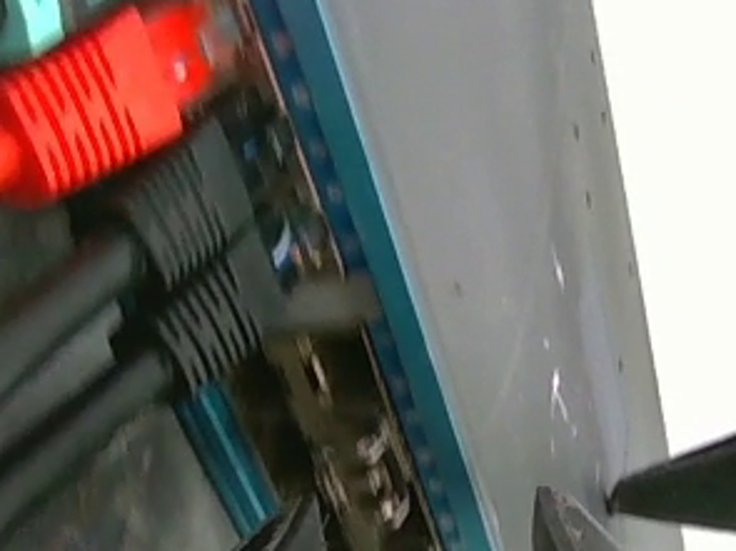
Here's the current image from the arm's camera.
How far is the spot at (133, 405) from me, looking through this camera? It's 0.106 m away.
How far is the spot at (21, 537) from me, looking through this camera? It's 0.119 m away.
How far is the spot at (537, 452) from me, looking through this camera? It's 0.201 m away.
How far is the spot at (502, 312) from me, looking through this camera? It's 0.187 m away.
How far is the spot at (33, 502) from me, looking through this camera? It's 0.098 m away.
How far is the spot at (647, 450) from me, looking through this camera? It's 0.409 m away.
